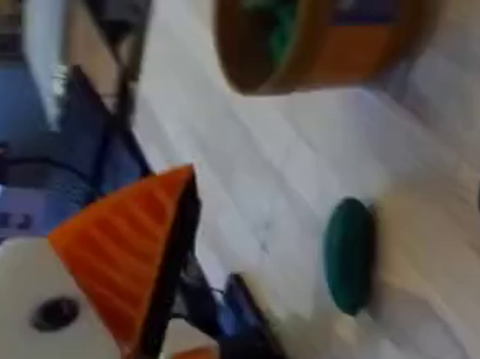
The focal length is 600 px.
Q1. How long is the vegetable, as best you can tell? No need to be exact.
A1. My estimate is 0.09 meters.

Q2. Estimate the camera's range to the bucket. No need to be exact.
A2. Maybe 0.36 meters.

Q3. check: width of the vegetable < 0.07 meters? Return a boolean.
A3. True

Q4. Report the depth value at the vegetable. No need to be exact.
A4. About 0.44 meters from the camera.

